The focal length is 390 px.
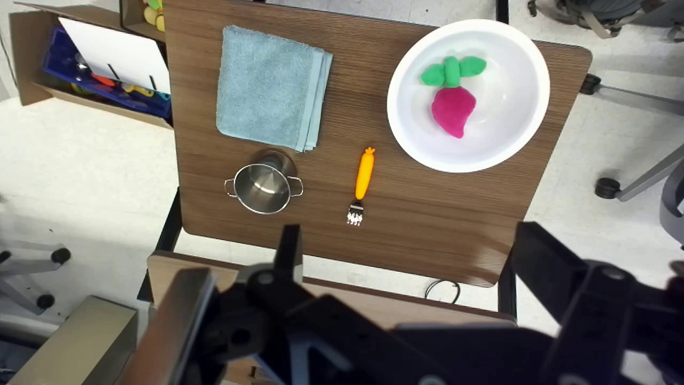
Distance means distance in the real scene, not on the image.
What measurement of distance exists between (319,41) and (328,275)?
4.171 feet

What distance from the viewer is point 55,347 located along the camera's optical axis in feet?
5.74

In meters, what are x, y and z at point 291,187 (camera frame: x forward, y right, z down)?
(0.701, -0.093, -0.011)

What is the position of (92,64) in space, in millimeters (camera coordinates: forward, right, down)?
(1171, -750, -387)

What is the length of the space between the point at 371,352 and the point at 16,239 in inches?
95.08

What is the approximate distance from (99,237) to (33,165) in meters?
0.40

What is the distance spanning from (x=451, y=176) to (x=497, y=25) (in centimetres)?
25.0

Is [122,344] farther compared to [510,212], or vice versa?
[122,344]

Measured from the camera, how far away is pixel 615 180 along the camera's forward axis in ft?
4.38

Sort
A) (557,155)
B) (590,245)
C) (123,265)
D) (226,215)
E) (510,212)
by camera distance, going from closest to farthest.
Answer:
1. (510,212)
2. (226,215)
3. (557,155)
4. (590,245)
5. (123,265)

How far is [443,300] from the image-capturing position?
163.9 centimetres

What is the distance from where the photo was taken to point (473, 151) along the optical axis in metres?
0.58

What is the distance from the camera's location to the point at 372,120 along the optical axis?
62.6cm

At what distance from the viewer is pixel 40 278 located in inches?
79.48

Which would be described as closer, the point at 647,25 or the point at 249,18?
the point at 249,18

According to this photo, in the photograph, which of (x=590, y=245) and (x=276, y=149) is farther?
(x=590, y=245)

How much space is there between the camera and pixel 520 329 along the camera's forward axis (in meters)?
0.10

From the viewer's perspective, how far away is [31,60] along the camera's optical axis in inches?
44.16

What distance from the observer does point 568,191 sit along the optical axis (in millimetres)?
1380

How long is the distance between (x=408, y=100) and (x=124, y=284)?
6.270 feet

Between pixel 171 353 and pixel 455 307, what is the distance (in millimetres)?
634

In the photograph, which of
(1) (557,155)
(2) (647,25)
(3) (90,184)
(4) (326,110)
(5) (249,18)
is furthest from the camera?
(3) (90,184)

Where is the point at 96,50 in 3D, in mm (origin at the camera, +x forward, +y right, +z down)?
(1108, -696, -406)
